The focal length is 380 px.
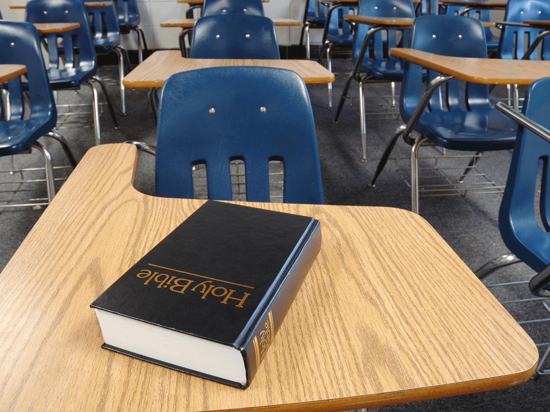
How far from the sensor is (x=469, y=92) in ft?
6.67

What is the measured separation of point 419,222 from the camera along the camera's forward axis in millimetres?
625

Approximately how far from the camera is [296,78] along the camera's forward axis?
0.94 m

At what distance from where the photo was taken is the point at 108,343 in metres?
0.39

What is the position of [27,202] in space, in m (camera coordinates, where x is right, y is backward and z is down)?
(-1.39, -2.15, -0.02)

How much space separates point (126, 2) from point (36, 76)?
327cm

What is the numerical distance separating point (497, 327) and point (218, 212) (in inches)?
14.8

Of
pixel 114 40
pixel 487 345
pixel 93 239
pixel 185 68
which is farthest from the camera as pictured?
pixel 114 40

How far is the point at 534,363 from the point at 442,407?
35.5 inches

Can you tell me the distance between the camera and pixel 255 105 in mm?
960

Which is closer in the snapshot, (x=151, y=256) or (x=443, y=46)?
(x=151, y=256)

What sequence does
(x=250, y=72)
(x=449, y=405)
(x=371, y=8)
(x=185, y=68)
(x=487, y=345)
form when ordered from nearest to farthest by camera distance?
(x=487, y=345)
(x=250, y=72)
(x=449, y=405)
(x=185, y=68)
(x=371, y=8)

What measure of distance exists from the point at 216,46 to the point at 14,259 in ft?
5.48

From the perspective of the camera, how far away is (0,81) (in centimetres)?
144

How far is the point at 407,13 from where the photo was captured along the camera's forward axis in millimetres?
2998

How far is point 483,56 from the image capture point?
2006 millimetres

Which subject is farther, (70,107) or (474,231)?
(70,107)

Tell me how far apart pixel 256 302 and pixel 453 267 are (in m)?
0.31

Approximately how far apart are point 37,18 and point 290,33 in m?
3.42

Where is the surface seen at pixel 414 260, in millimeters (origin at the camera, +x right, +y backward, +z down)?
(197, -532, 77)

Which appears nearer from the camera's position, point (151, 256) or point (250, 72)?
point (151, 256)

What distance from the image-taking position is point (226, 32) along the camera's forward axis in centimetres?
192

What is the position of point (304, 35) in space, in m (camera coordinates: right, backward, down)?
(0.42, -5.45, -2.45)
